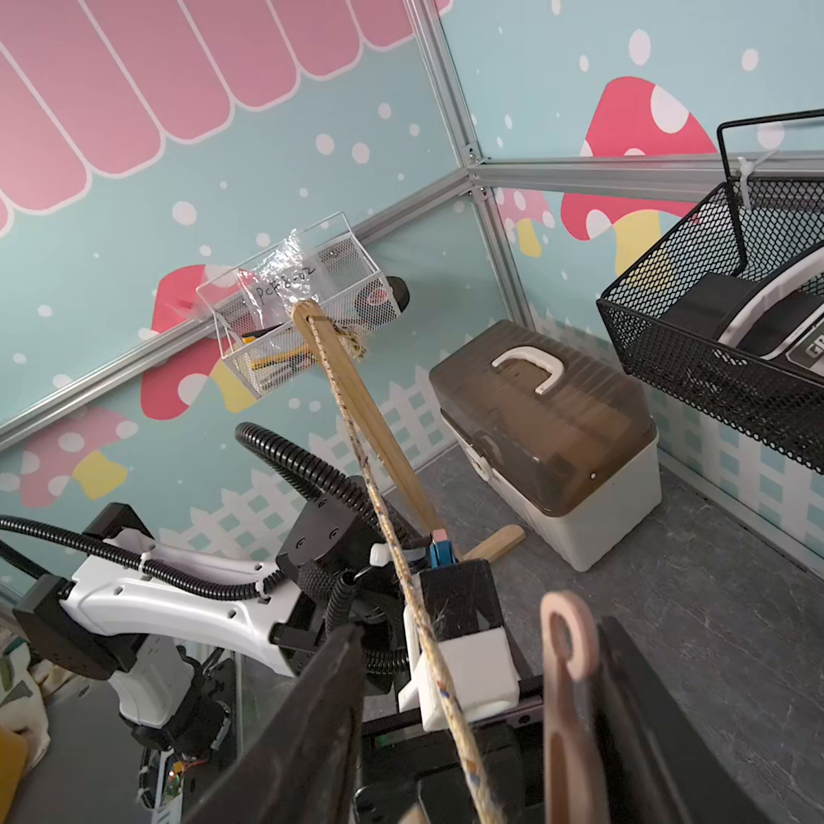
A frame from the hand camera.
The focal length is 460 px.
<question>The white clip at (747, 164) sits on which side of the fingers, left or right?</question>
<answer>For the white clip at (747, 164), it's right.</answer>
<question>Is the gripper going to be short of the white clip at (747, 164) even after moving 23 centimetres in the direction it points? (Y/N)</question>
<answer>Y.</answer>
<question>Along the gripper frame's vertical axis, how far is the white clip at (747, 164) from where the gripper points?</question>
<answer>Shift 8.0 centimetres up.</answer>
